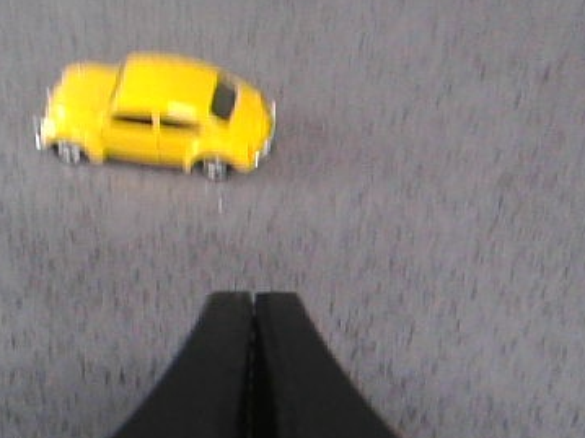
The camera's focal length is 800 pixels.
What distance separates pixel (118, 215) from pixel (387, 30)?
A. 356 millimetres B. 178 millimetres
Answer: B. 178 millimetres
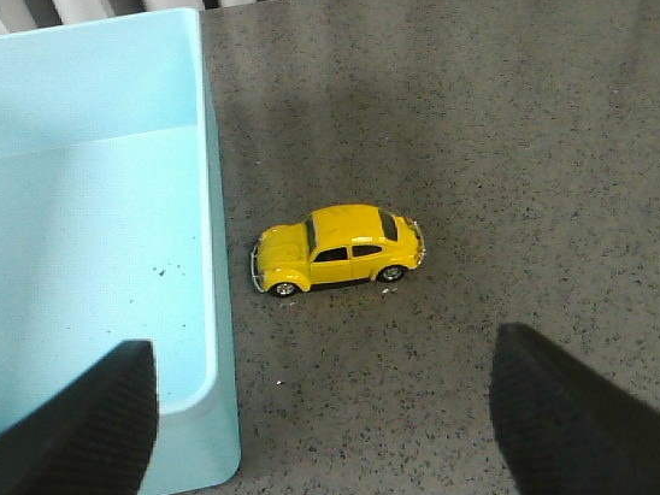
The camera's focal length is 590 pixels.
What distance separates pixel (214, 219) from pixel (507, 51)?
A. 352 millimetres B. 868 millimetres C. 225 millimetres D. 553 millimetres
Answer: A. 352 millimetres
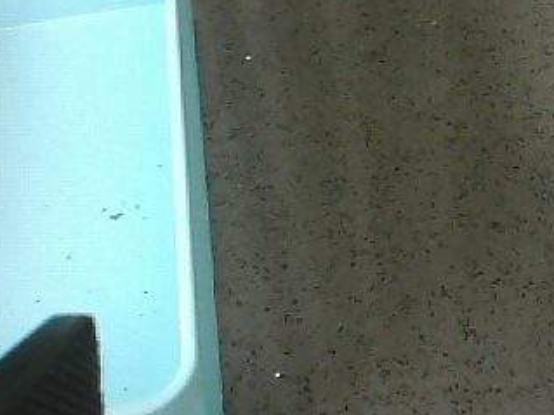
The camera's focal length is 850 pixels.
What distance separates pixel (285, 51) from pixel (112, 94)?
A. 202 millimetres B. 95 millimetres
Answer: B. 95 millimetres
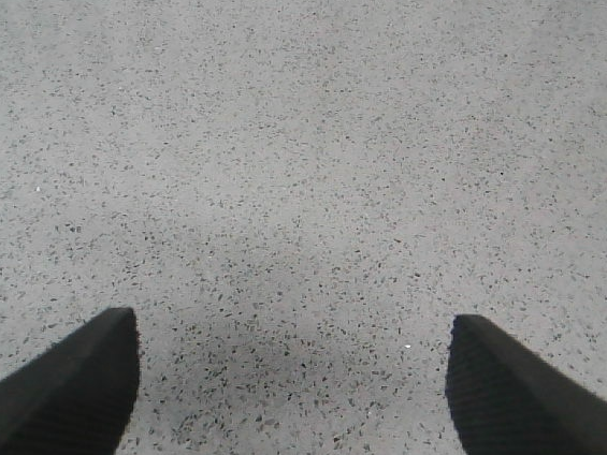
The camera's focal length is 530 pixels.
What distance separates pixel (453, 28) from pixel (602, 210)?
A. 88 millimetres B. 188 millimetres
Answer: B. 188 millimetres
